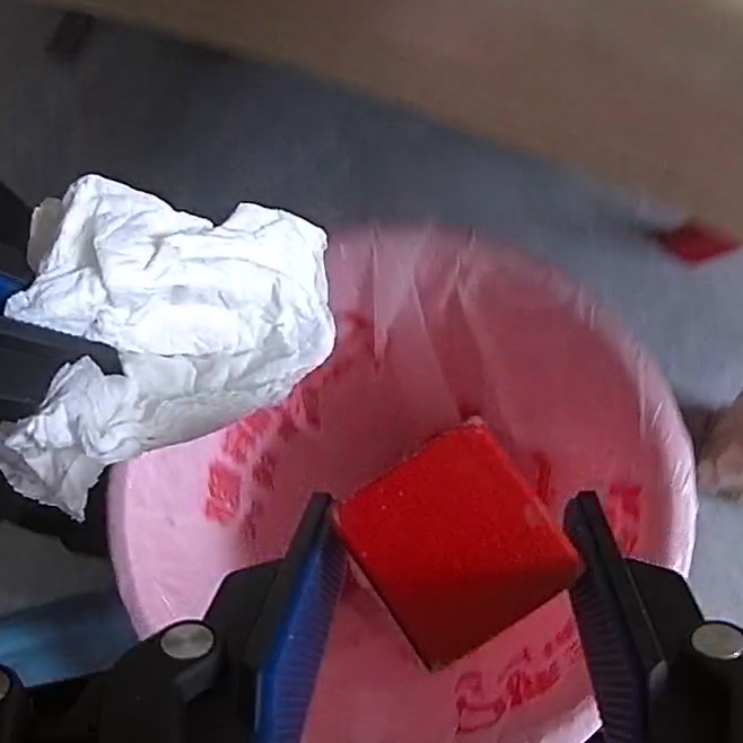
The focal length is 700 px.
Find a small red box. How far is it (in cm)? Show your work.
Pixel: (451, 535)
Edges: (402, 461), (511, 623)
Span in pixels = sqrt((511 - 402)**2 + (623 - 461)**2) = 195 px
Real span ~ 2.9 cm
Distance from the camera = focal length * real span / span in pixels = 700 * 2.9 / 195 = 10.4 cm
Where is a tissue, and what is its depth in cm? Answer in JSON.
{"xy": [219, 322], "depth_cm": 14.6}
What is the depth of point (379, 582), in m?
0.097
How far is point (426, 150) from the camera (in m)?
0.651
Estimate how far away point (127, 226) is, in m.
0.135
